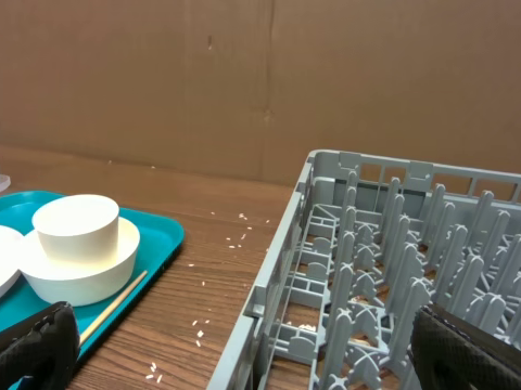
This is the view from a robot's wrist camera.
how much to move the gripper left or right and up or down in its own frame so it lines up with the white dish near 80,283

Move the gripper 5.9 inches left and 5.3 inches down.

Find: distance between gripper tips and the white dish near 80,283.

It's 10.7 inches.

